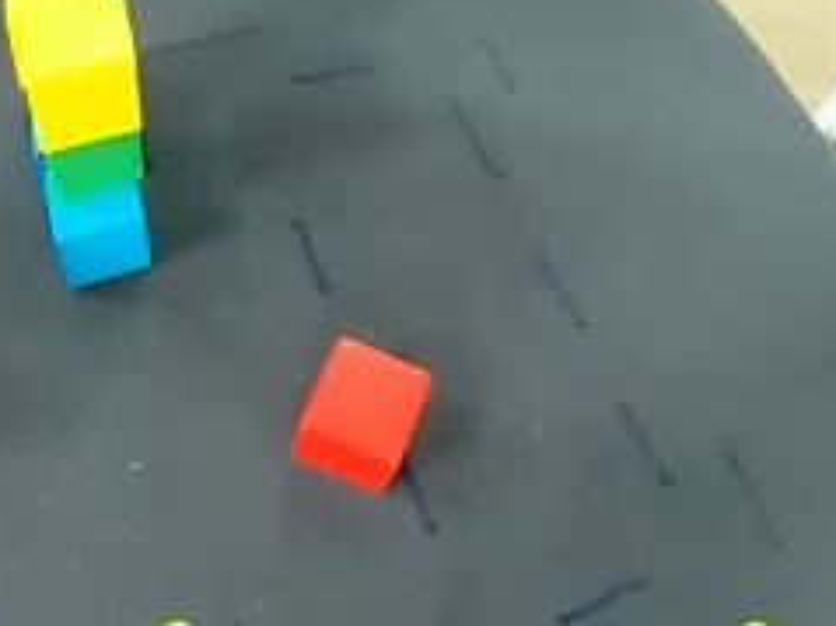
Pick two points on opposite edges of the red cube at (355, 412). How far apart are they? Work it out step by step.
True size ~ 3.0 cm
Endpoints: (311, 393), (411, 436)
Size in the image = sqrt((411 - 311)**2 + (436 - 393)**2) = 109 px
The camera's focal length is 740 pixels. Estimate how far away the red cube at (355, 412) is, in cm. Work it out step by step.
Depth = focal length * true size / size in the image = 740 * 3.0 / 109 = 20.4 cm
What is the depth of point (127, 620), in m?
0.186
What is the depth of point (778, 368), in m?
0.292
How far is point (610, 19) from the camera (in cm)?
36.1
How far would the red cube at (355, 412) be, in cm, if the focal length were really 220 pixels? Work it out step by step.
Depth = focal length * true size / size in the image = 220 * 3.0 / 109 = 6.1 cm
